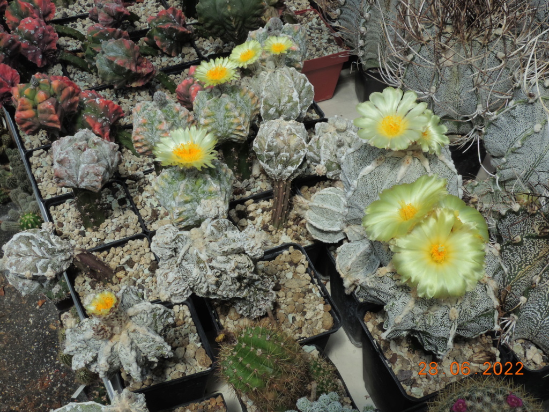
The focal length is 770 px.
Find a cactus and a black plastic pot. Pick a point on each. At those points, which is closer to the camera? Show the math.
Cactus: at (212, 266), depth ≈ 49.5 cm
Black plastic pot: at (314, 279), depth ≈ 59.0 cm
Comparison: 49.5 < 59.0
Closer: cactus
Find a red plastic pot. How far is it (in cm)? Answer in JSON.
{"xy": [325, 68], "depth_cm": 76.1}
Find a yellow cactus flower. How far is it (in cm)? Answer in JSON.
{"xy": [440, 256], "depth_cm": 44.0}
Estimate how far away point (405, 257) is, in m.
0.442
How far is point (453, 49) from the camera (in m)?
0.599
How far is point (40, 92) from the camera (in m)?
0.633
